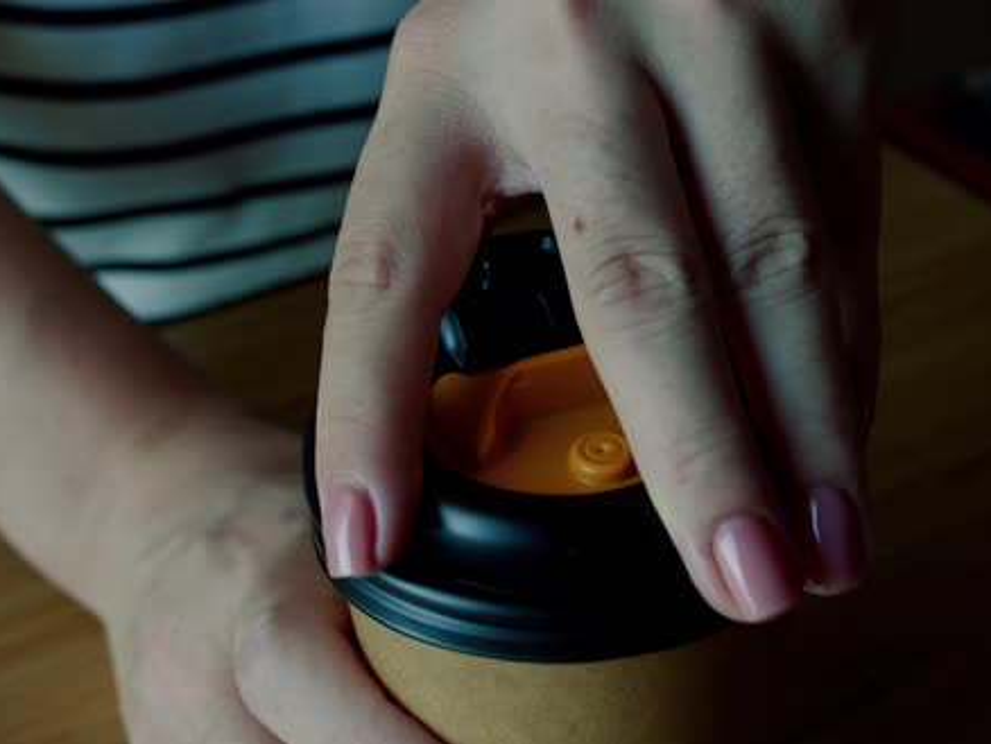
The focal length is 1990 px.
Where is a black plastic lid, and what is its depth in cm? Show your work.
Location: (526, 537)
Opposite edges: (480, 247), (557, 659)
Size in pixels = √((557 − 480)² + (659 − 247)²) = 419 px
True size ≈ 7.0 cm
Distance = focal length × true size ÷ size in pixels = 1990 × 7.0 ÷ 419 = 33.2 cm
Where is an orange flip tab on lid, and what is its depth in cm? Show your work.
Location: (532, 428)
Opposite edges: (431, 412), (625, 442)
Size in pixels = √((625 − 431)² + (442 − 412)²) = 196 px
True size ≈ 3.5 cm
Distance = focal length × true size ÷ size in pixels = 1990 × 3.5 ÷ 196 = 35.5 cm
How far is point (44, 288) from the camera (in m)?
0.490
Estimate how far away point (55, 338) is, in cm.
48.4
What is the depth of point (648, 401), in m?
0.338
